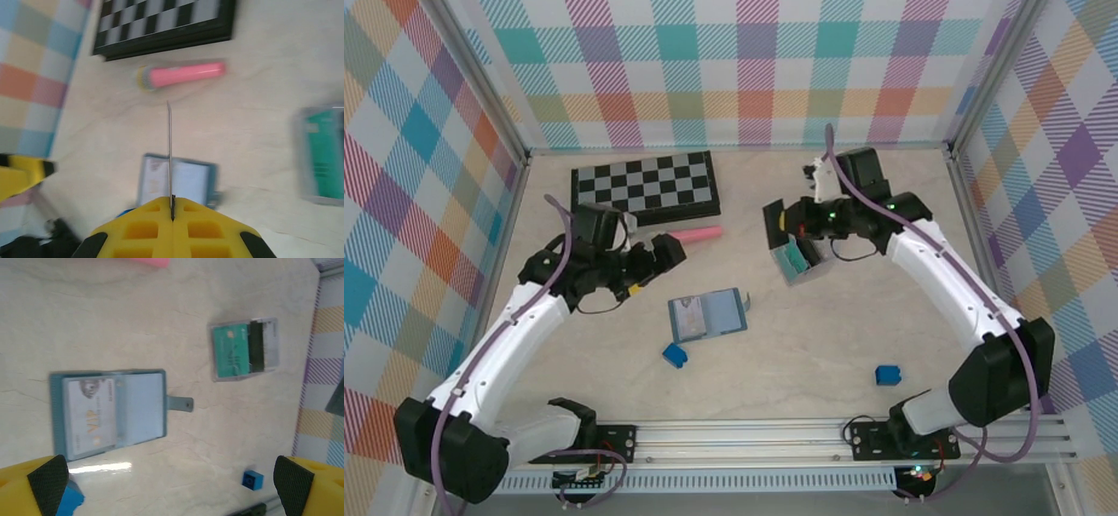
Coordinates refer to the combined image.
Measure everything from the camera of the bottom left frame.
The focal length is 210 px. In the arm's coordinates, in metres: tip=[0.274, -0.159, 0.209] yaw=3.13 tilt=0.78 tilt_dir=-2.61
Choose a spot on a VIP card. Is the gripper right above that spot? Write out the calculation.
VIP card: at (92, 422)
Going straight down, the gripper lands at: (63, 410)
Gap right in the picture ~ 0.030 m
Gap up in the picture ~ -0.018 m
Picture right, in the arm's axes = (cos(yaw), sin(yaw)) = (cos(3.13), sin(3.13)) = (-1.000, 0.012)
Picture up, in the arm's axes = (-sin(yaw), cos(yaw)) = (-0.012, -1.000)
Move = gap right * picture right + gap up * picture up = 0.030 * (-1.000, 0.012) + (-0.018) * (-0.012, -1.000) = (-0.030, 0.018) m
Target = tip + move = (0.274, -0.159) + (-0.030, 0.018) = (0.244, -0.141) m
Distance to move = sqrt((-0.030)**2 + 0.018**2) = 0.035 m
Lined up (within 0.02 m)? 0.035 >= 0.02, so no
